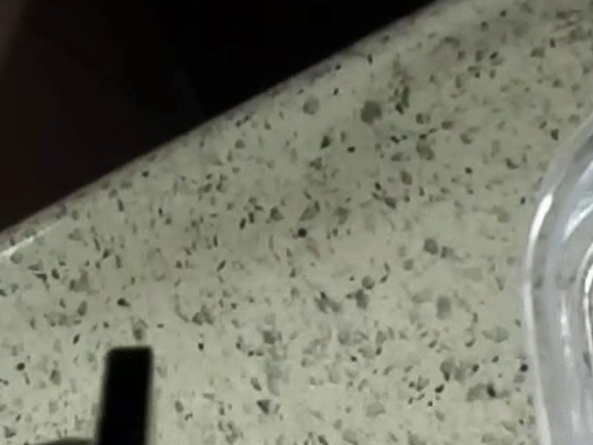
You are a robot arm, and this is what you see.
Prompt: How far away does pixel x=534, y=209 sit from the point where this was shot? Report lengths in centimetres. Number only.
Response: 26

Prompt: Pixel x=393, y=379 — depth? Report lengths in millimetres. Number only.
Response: 264

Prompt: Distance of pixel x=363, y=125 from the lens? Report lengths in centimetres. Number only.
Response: 27

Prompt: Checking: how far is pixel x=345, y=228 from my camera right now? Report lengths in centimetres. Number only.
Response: 27

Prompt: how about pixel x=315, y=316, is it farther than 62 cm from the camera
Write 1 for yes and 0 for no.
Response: 0

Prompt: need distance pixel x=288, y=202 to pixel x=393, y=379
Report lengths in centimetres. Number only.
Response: 6

